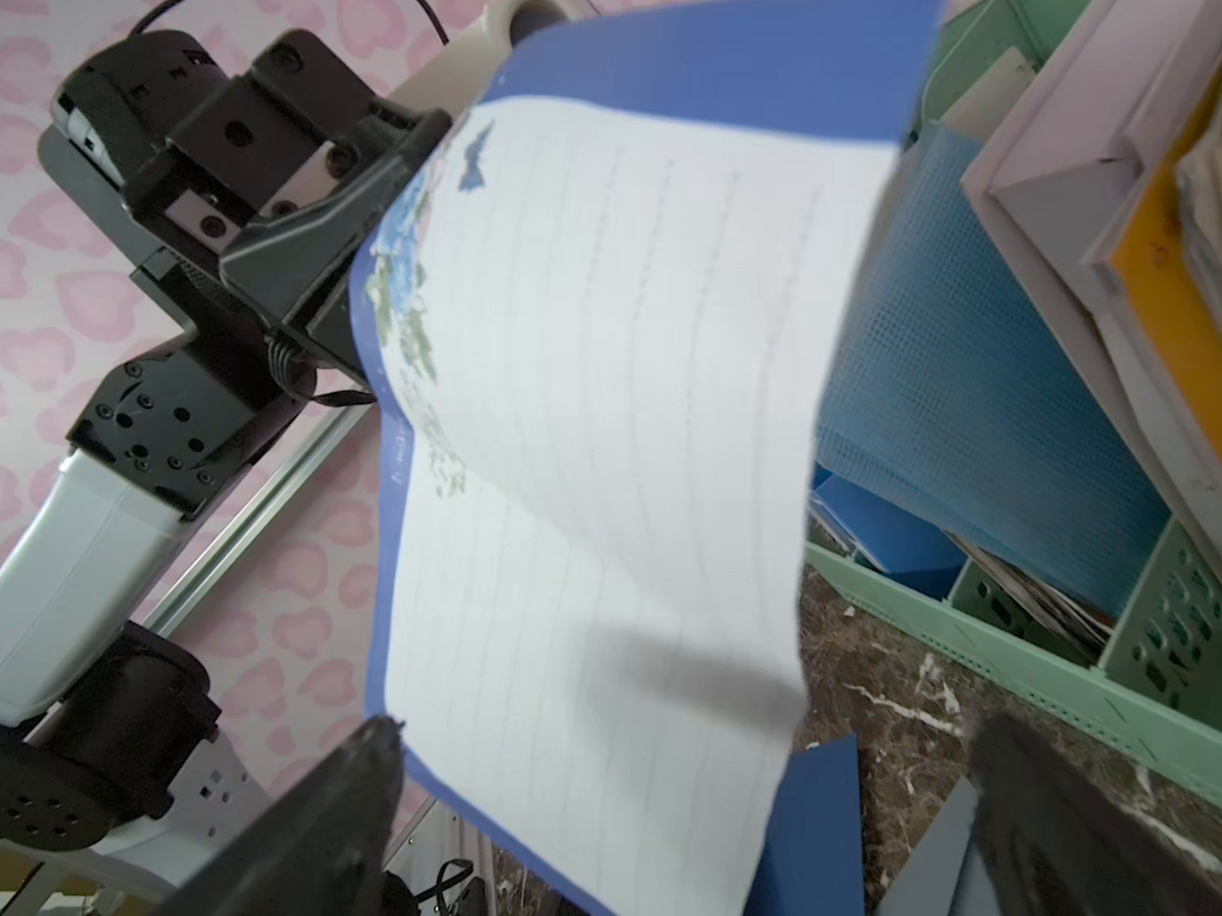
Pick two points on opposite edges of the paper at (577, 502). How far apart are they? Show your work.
Actual size ≈ 15.5 cm
Edge pixels: (510, 844), (675, 7)
Size in the image = √((675 − 510)² + (844 − 7)²) = 853 px
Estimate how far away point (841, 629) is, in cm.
49.1
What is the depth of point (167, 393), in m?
0.244
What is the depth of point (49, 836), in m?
0.321
